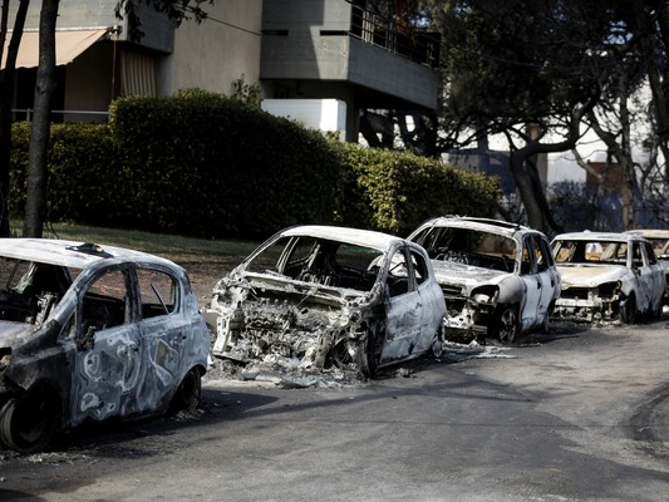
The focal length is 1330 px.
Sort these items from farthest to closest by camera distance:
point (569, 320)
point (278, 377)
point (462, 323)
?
point (569, 320) → point (462, 323) → point (278, 377)

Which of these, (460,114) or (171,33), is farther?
(460,114)

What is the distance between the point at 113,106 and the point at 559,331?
10665 mm

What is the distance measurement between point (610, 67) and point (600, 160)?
38753mm

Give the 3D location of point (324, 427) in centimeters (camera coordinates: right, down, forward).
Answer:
(-8, 144, 1091)

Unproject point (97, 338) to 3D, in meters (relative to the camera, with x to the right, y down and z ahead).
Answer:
(-1.71, 0.63, 9.60)

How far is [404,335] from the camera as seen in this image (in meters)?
14.8

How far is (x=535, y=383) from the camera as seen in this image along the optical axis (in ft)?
48.2

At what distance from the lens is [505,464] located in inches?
378

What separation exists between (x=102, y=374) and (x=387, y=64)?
2918cm

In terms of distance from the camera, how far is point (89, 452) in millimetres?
9181

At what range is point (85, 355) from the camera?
9.42 m

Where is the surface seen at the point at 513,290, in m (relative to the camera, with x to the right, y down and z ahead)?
(2.46, 0.54, 18.27)

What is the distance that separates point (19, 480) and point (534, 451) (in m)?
4.08

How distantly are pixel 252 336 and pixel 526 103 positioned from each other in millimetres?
33338

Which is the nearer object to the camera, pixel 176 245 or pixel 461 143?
pixel 176 245

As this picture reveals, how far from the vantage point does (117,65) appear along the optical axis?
101 ft

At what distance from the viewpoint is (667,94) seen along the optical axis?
3776 centimetres

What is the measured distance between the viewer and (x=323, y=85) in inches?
1485

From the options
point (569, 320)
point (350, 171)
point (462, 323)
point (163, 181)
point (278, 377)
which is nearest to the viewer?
point (278, 377)

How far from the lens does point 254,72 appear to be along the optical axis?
3536cm

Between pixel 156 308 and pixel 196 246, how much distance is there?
1427 centimetres

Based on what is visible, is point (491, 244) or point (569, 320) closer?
point (569, 320)
